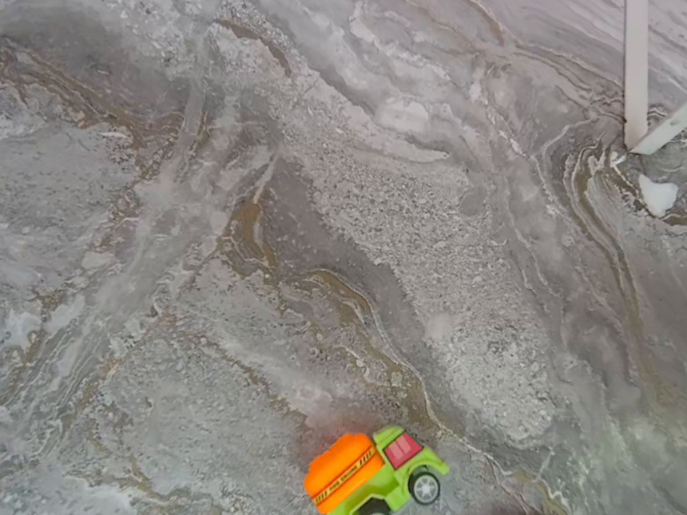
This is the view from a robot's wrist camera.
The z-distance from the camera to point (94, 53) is 25.6 cm.
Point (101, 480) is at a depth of 22.3 cm.
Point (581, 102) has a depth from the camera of 25.5 cm.
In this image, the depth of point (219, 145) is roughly 24.9 cm.
